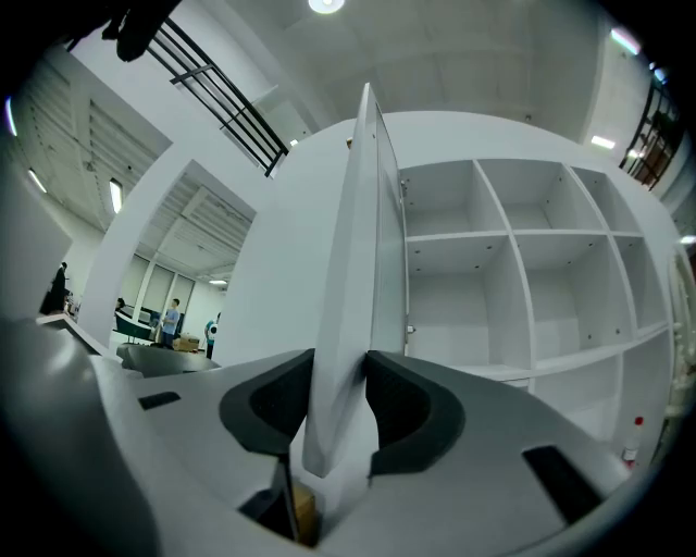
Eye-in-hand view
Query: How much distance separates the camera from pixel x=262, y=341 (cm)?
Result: 78.8 cm or so.
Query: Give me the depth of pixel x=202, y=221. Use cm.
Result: Pixel x=202, y=221 sits about 182.1 cm away.
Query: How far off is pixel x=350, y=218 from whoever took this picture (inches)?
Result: 4.4 in, roughly.
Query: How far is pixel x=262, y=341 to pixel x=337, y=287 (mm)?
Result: It comes to 892 mm.
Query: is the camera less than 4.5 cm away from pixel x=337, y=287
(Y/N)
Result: N.
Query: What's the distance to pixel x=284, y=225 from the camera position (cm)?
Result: Depth: 109.9 cm.
